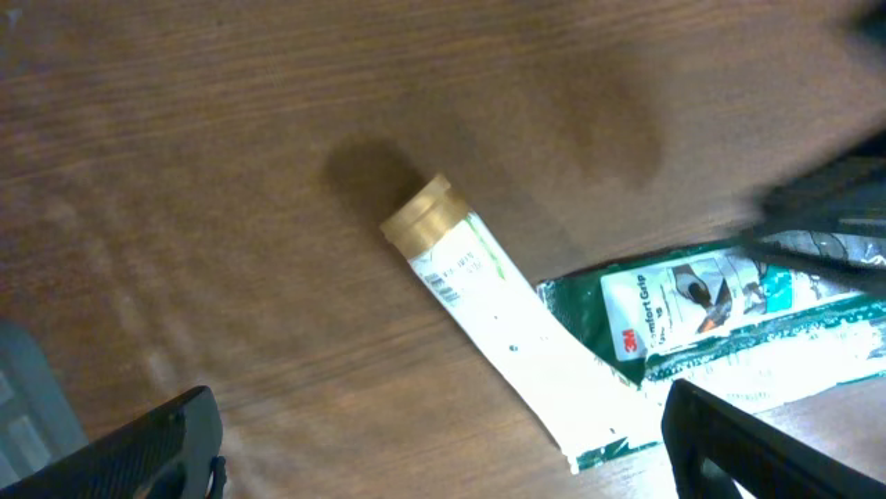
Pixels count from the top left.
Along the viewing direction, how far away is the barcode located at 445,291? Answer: 25.2 centimetres.
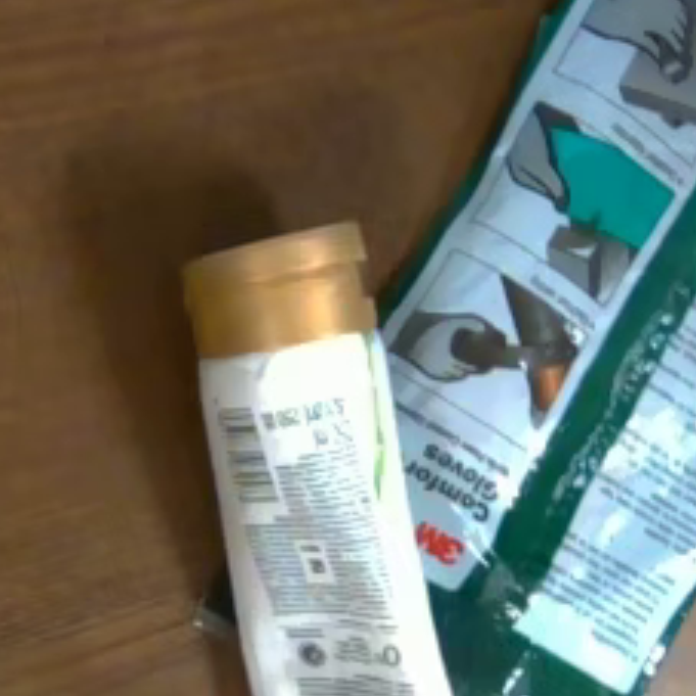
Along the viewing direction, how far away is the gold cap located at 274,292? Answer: 24.0 centimetres.
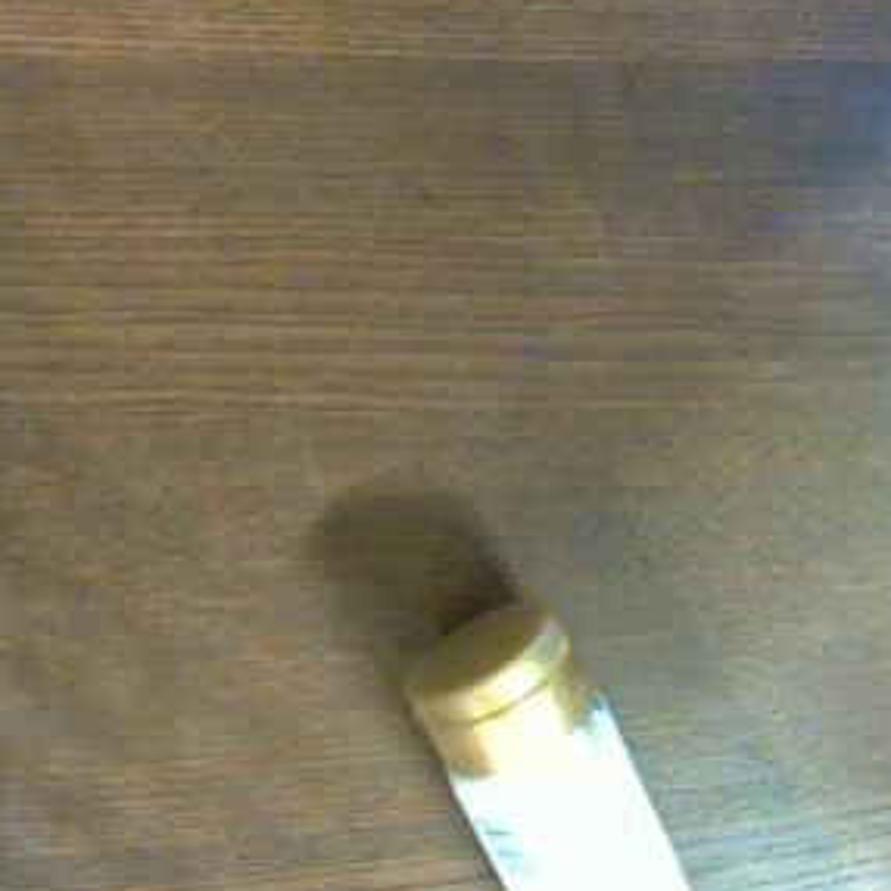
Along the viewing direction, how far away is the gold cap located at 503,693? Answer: 26.1 centimetres.
